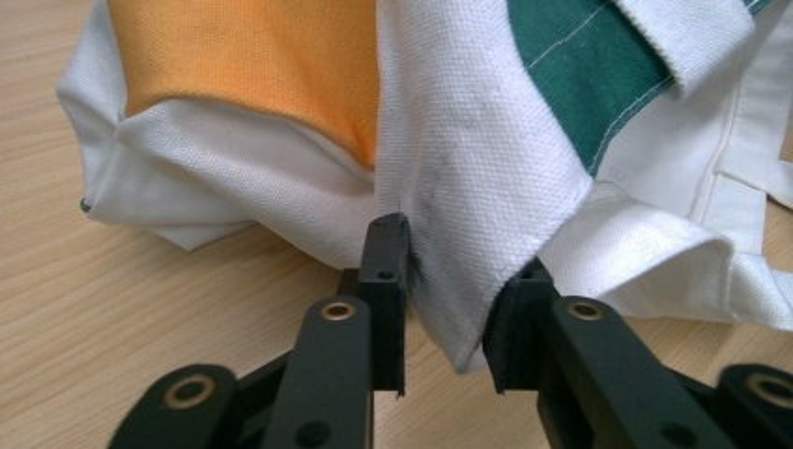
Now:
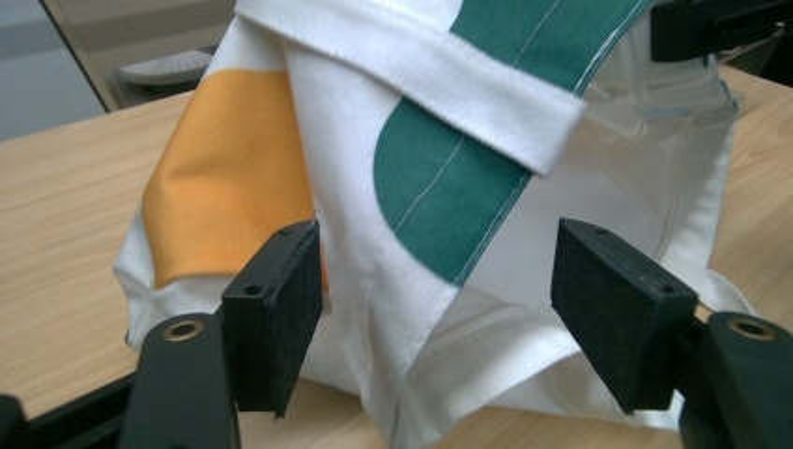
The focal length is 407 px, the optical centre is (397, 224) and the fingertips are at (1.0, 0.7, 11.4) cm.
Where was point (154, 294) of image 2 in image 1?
[124, 124]
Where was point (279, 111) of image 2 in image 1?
out of view
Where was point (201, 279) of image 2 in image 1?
[203, 107]
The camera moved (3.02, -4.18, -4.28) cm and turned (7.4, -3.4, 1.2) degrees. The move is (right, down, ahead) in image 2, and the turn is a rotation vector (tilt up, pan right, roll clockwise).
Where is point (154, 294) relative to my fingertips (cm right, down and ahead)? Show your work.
In image 1: (124, 124)
Lens distortion: small
Without the rotation = (124, 124) rotated by (-7.4, 3.4, -1.2) degrees = (162, 186)
Parallax in y = 186 - 294 = -108 px
Pixels from centre = 186 - 224 = -38 px
Depth = (focal length * move down - pixels from centre * move ahead) / parallax = (407 * (-4.18) - (-38) * (-4.28)) / (-108) = (-1701.26 - 162.64) / (-108) = -1863.9 / (-108) = 17.3 cm
Right of the camera = (x - centre x) * depth / focal length = (154 - 397) * 17.3 / 407 = -10.3 cm
Down from the camera = (y - centre y) * depth / focal length = (294 - 224) * 17.3 / 407 = 3.0 cm
From the fingertips = (right, down, depth) - fingertips = (-10.3, 3.0, 17.3) - (1.0, 0.7, 11.4) = (-11.3, 2.3, 5.9) cm
Between the fingers? no
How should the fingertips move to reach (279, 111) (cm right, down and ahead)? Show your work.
In image 1: out of view, so can't triangulate
Depth by eye ≈ 18.7 cm
Right of the camera = (x - centre x) * depth / focal length = (279 - 397) * 18.7 / 407 = -5.4 cm
Down from the camera = (y - centre y) * depth / focal length = (111 - 224) * 18.7 / 407 = -5.2 cm
From the fingertips = (right, down, depth) - fingertips = (-5.4, -5.2, 18.7) - (1.0, 0.7, 11.4) = (-6.4, -5.9, 7.3) cm
Between the fingers? no
